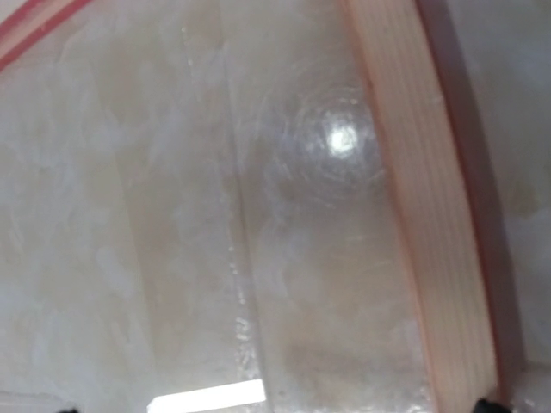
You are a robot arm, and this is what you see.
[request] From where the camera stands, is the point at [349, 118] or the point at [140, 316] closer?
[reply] Looks like the point at [349, 118].
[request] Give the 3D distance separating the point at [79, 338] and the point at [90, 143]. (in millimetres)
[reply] approx 93 mm
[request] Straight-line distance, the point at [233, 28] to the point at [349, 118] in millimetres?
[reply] Around 51 mm.
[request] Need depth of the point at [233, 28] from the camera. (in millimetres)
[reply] About 139 mm.
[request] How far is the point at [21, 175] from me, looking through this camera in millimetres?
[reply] Maybe 204 mm.
